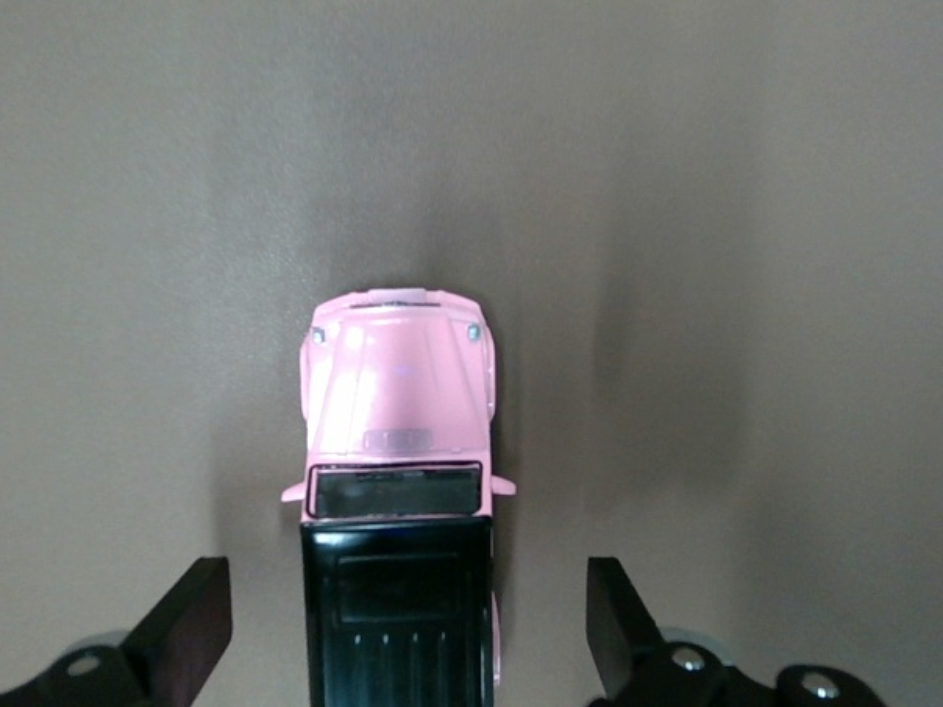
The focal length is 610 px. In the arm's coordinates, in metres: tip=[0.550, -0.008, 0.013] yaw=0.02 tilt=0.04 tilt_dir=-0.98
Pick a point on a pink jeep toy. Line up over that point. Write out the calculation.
Pink jeep toy: pixel (400, 484)
Spot straight below the gripper: (410, 567)
Gap right in the picture: about 0.000 m
Gap up in the picture: about 0.031 m
Picture right, in the arm's axes = (cos(yaw), sin(yaw)) = (cos(0.02), sin(0.02)) = (1.000, 0.020)
Picture up, in the arm's axes = (-sin(yaw), cos(yaw)) = (-0.020, 1.000)
Move = gap right * picture right + gap up * picture up = 0.000 * (1.000, 0.020) + 0.031 * (-0.020, 1.000) = (-0.001, 0.031) m
Goal = tip + move = (0.550, -0.008) + (-0.001, 0.031) = (0.549, 0.023) m
Length of the move = sqrt((-0.001)^2 + 0.031^2) = 0.031 m
Lined up already (within 0.02 m)? 0.031 >= 0.02, so no
